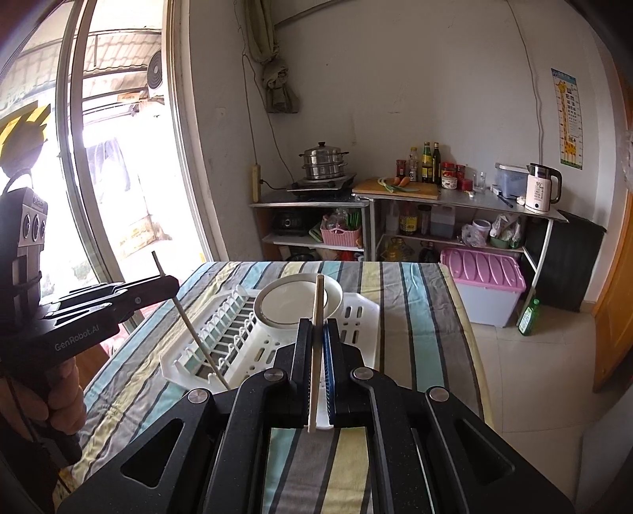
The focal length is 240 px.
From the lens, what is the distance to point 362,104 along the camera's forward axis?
4.337 ft

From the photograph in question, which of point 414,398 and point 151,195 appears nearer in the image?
point 414,398

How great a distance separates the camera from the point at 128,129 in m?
1.949

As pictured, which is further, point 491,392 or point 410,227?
point 410,227

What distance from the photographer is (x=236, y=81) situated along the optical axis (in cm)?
111.4

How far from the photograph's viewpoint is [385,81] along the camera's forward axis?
3.875 feet

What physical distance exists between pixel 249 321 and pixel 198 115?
1.135 m

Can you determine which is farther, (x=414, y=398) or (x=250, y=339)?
(x=250, y=339)

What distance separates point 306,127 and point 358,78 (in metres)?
0.521

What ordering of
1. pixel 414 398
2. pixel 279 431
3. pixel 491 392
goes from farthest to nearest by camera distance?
pixel 491 392 > pixel 279 431 > pixel 414 398

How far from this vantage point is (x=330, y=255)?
1693mm

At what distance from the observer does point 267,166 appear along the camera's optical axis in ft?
5.007

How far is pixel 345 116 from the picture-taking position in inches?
55.26

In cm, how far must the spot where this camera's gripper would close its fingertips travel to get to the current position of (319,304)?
1.6

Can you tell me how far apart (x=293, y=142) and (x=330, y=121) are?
1.055 ft

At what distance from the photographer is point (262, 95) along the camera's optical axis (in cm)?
135.3

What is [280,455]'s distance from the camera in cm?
24.2

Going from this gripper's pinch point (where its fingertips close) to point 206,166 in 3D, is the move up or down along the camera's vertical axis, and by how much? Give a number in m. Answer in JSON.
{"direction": "up", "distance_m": 0.557}

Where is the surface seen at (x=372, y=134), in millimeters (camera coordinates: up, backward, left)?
(857, -1397, -380)

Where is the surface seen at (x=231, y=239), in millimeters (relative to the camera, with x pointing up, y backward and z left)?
(157, -1386, 493)

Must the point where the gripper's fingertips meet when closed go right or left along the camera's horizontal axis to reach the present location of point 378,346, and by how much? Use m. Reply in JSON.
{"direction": "right", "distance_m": 0.108}

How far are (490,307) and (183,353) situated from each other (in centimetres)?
142.4

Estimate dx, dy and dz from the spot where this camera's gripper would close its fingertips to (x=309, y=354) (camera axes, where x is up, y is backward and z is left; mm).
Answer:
(1, 37, 3)

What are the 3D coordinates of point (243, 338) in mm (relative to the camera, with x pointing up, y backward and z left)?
(-141, -443, 137)

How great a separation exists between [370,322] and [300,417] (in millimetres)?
387

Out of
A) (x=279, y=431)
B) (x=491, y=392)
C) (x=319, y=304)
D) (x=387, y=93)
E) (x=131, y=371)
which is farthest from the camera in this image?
(x=387, y=93)

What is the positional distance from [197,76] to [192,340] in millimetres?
1283
